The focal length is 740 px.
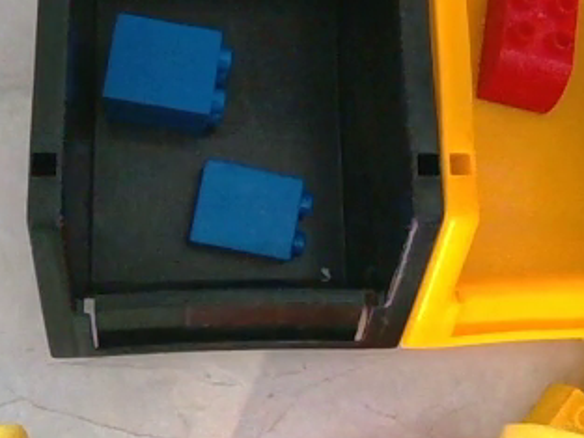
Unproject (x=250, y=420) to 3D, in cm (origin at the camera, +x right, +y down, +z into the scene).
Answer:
(-1.6, 7.6, 28.0)

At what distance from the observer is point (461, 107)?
22.6cm

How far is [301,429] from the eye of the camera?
0.930 feet

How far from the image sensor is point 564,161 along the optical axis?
0.315m

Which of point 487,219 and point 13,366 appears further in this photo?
point 487,219

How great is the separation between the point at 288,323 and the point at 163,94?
0.297 ft

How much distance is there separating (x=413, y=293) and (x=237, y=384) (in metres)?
0.081

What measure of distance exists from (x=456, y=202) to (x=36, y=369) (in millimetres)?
162

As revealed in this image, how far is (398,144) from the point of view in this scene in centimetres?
23.2

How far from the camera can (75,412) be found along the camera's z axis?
0.880 ft

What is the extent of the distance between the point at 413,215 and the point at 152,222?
4.21 inches

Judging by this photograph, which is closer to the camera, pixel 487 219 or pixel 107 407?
pixel 107 407

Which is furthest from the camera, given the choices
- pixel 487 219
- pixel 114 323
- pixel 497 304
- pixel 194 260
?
pixel 487 219

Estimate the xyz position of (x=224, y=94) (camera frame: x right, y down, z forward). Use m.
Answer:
(-0.027, -0.050, 0.291)

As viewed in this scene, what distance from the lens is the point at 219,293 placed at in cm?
24.2

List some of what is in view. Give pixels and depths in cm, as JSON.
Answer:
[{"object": "black bin", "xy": [55, 112], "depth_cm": 20.3}]

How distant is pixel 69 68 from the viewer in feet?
0.696

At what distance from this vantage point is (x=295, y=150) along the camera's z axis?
294 mm
